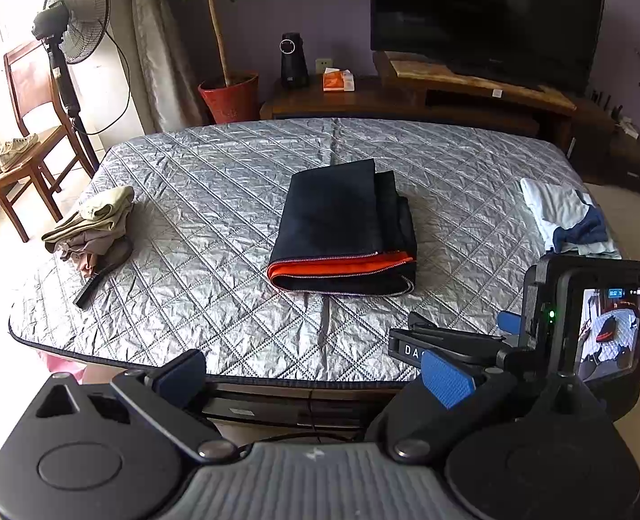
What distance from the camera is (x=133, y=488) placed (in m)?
0.041

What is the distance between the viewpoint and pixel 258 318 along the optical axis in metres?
0.409

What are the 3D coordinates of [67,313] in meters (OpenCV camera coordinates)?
(-0.404, 0.083, 0.415)

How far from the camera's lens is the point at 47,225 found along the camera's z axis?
3.940 ft

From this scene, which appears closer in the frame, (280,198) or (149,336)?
(149,336)

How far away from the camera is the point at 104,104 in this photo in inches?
40.01

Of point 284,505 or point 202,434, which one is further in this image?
point 202,434

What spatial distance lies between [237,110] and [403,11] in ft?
2.382

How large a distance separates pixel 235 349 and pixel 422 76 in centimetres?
107.5

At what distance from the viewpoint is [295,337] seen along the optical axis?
0.389 metres

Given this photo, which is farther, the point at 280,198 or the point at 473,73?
the point at 473,73

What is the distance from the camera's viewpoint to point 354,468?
0.053 meters

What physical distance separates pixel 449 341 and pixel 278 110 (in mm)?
1112

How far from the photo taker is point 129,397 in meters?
0.073

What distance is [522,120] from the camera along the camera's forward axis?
1.035 metres

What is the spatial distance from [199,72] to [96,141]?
554 millimetres

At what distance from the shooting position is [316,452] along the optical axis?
58 millimetres

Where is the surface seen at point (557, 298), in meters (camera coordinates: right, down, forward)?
(0.091, 0.014, 0.103)

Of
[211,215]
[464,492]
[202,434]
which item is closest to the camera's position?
[464,492]

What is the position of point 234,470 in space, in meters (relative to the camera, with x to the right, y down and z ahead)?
(-0.016, 0.039, 0.051)

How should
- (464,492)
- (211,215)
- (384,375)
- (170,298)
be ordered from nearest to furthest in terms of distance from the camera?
(464,492) → (384,375) → (170,298) → (211,215)

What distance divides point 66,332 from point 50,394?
460 mm

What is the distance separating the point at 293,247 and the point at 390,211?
6.42 inches
